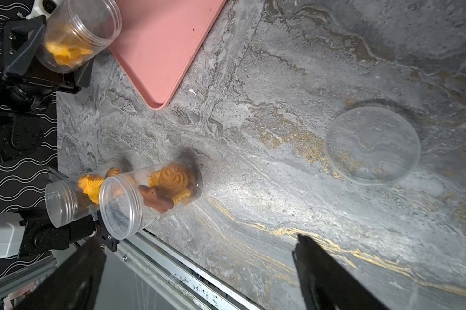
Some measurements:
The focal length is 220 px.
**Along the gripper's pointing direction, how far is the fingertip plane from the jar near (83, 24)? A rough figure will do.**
22 centimeters.

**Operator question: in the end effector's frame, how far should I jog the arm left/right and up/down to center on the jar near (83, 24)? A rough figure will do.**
Left by 14 centimeters and up by 7 centimeters.

